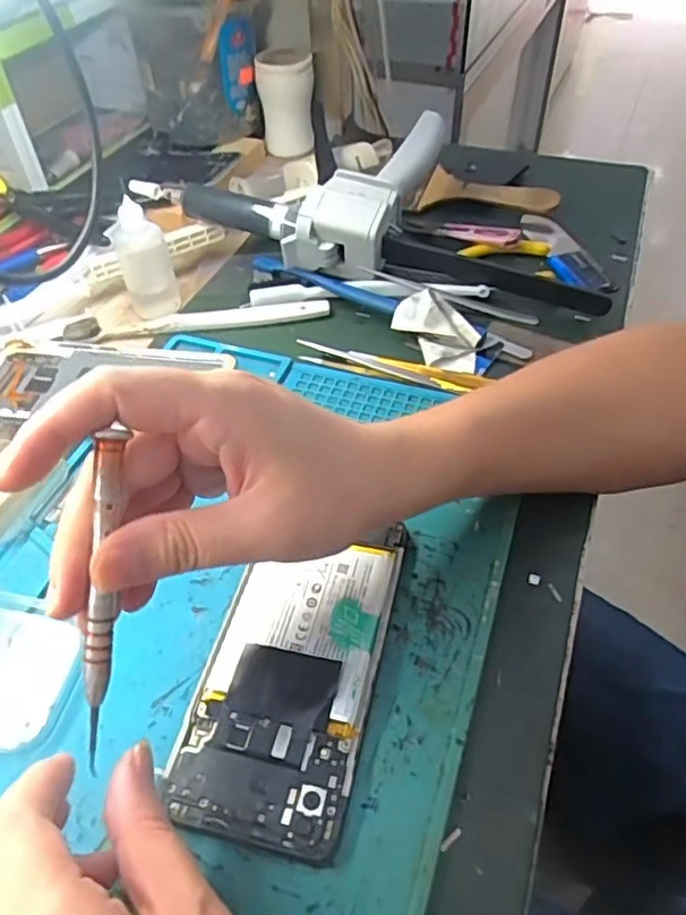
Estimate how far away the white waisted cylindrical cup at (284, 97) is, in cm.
63.0
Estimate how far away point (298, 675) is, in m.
0.28
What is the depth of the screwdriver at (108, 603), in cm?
21.5
